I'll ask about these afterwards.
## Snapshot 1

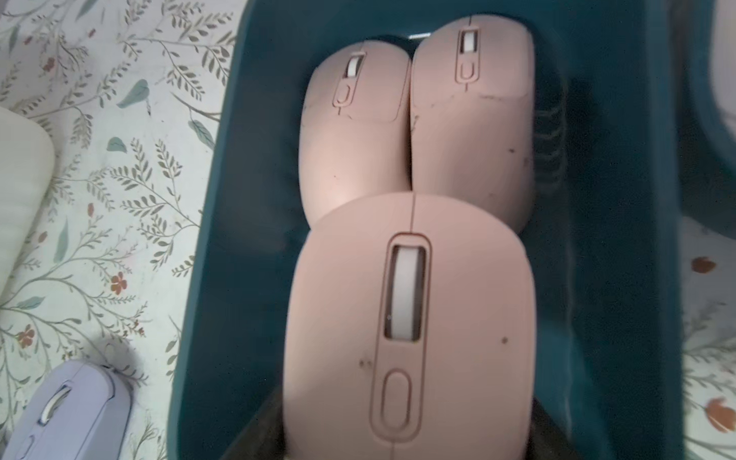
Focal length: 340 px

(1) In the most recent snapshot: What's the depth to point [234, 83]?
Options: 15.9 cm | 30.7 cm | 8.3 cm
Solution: 15.9 cm
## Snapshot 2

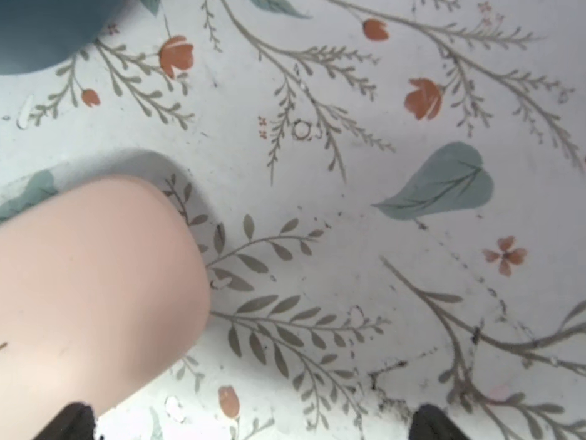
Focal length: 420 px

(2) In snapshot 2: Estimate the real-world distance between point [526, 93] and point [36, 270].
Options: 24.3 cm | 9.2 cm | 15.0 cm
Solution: 15.0 cm
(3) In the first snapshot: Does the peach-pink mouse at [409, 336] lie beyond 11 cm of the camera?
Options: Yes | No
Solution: No
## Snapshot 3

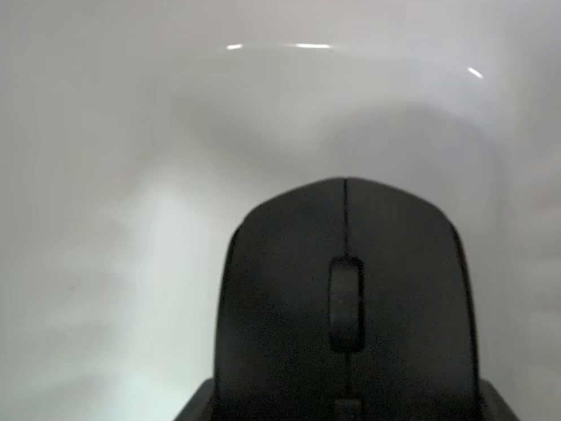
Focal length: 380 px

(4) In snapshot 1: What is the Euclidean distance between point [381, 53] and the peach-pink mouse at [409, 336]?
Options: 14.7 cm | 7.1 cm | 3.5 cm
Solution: 14.7 cm
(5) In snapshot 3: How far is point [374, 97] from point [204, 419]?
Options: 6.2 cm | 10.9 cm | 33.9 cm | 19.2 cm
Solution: 10.9 cm
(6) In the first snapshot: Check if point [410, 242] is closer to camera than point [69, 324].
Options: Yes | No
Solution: Yes
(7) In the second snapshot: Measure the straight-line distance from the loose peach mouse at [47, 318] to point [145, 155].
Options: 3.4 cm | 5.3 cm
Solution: 5.3 cm
